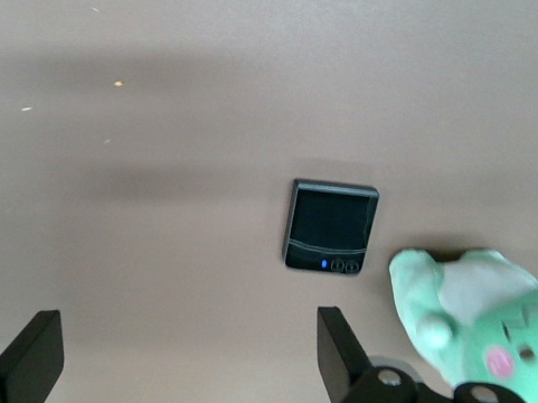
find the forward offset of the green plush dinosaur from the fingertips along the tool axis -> Around 116 millimetres to go.
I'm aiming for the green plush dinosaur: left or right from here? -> Looks like right.
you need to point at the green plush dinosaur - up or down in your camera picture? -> Looks like down.
